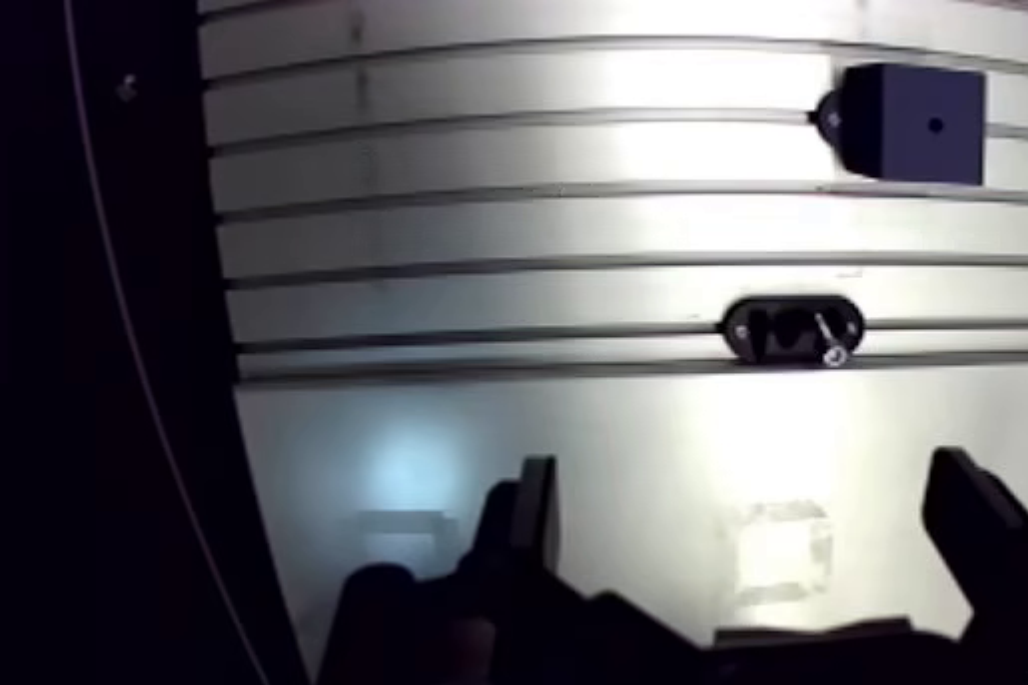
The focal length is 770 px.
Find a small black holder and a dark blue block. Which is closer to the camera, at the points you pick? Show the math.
Small black holder: at (765, 330), depth ≈ 52.7 cm
Dark blue block: at (909, 148), depth ≈ 43.0 cm
Compare the depths: 43.0 < 52.7
Closer: dark blue block
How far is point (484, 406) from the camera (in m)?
0.543
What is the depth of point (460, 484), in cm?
56.3
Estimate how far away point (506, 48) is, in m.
0.472
